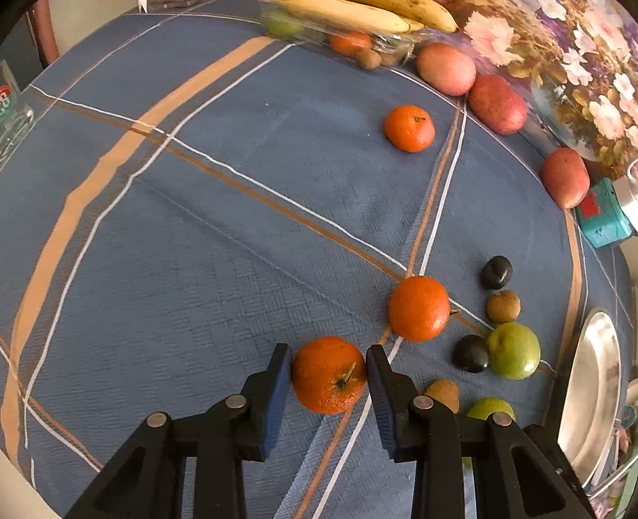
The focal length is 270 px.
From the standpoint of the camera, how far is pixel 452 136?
0.214 m

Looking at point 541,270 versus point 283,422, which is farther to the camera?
point 541,270

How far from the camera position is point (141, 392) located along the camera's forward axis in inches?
4.18

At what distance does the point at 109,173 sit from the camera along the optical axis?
13.8cm

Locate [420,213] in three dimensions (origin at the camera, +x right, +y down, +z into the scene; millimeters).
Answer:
(70, -33, 175)

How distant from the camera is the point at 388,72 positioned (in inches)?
9.09

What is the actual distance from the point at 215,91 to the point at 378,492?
310 mm

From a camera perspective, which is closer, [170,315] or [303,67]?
[170,315]

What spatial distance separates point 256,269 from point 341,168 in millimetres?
89

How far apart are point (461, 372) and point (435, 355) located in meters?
0.026

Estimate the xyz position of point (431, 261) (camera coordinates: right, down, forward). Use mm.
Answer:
(74, 1, 166)

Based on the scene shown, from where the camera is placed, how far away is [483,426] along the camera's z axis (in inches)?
2.35

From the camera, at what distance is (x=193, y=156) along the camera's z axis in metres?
0.155

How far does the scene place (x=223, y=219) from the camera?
0.146 metres

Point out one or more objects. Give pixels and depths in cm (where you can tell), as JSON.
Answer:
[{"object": "stemmed orange tangerine", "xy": [329, 375], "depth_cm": 10.4}, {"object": "glass", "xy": [0, 112]}]

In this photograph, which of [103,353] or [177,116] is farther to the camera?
[177,116]

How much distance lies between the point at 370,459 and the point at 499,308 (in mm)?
130

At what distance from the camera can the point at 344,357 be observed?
108 mm
